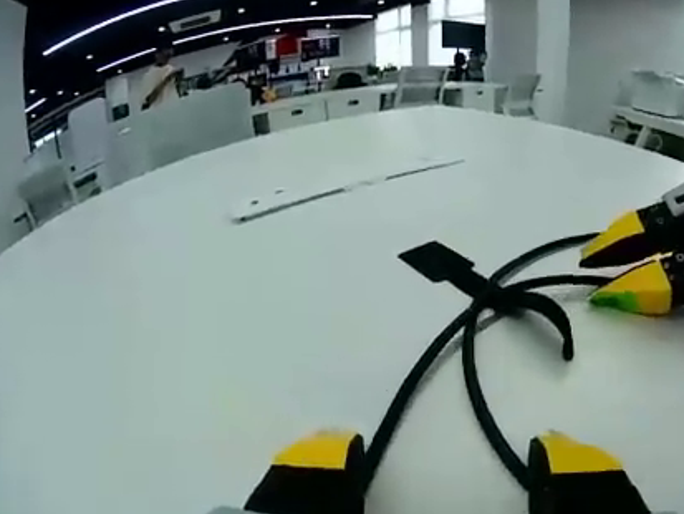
the spot at pixel 366,32 compared to the spot at pixel 544,19, nearer:
the spot at pixel 544,19
the spot at pixel 519,241 range from camera:
239 mm
the spot at pixel 550,300-the spot at pixel 510,115 closer to camera:
the spot at pixel 550,300
the spot at pixel 532,342 depth estimate:
153 mm
range to the spot at pixel 280,426:
142 mm
the spot at pixel 510,115 / the spot at pixel 550,300 distance:
3441 mm
